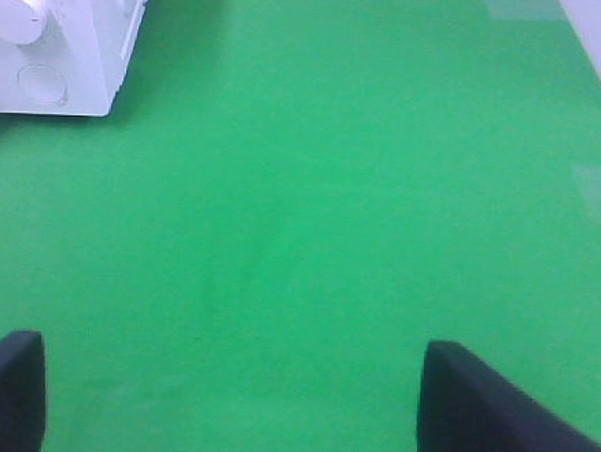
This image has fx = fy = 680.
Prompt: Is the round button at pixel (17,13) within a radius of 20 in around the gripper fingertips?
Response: Yes

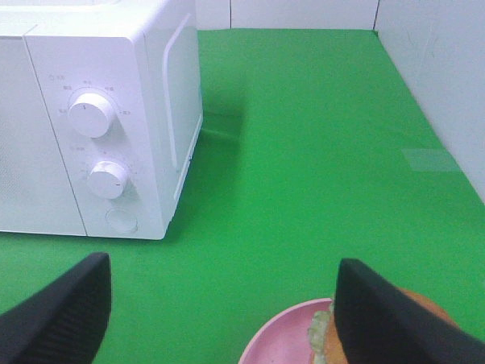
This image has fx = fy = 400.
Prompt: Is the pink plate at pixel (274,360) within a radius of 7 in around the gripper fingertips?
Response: No

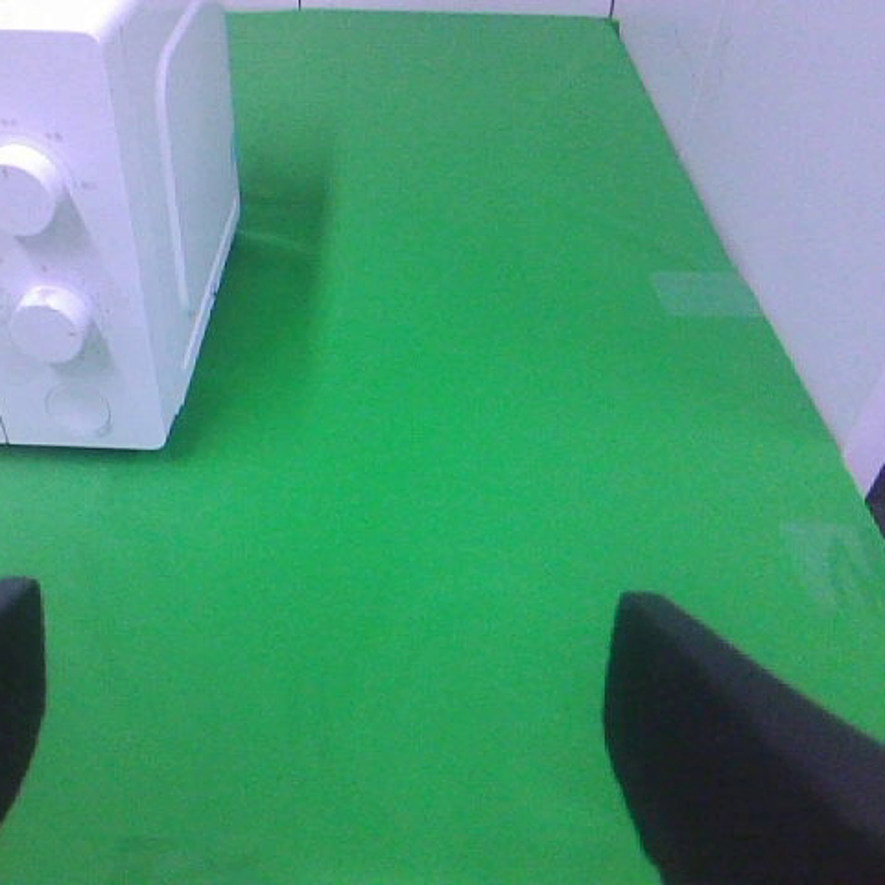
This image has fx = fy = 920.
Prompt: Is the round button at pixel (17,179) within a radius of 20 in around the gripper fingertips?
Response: Yes

